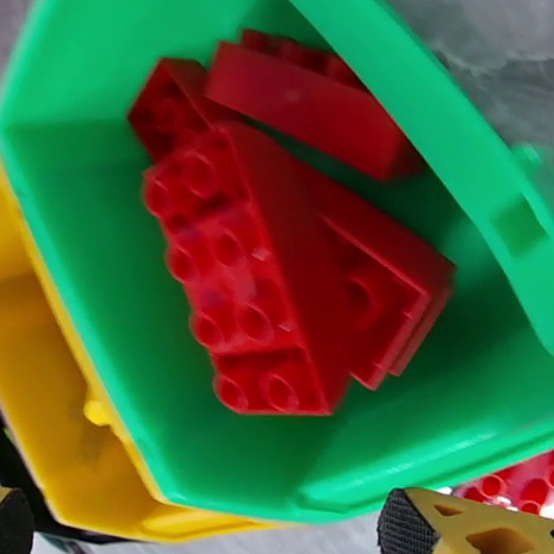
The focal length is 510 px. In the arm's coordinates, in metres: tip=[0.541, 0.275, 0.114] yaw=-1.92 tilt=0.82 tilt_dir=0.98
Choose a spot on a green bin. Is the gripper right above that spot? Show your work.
Green bin: pixel (69, 144)
Spot straight below the gripper: (416, 361)
Offset right in the image ≈ -0.111 m
Offset up in the image ≈ 0.066 m
Image right, in the arm's axes = (cos(yaw), sin(yaw)) = (cos(-1.92), sin(-1.92)) = (-0.342, -0.940)
Image up, in the arm's axes = (-sin(yaw), cos(yaw)) = (0.940, -0.342)
Move = offset right * image right + offset up * image up = -0.111 * (-0.342, -0.940) + 0.066 * (0.940, -0.342) = (0.100, 0.082) m
Goal = tip + move = (0.541, 0.275) + (0.100, 0.082) = (0.641, 0.357) m
Distance to move = sqrt(0.100^2 + 0.082^2) = 0.129 m
Lined up (within 0.02 m)? 0.129 >= 0.02, so no
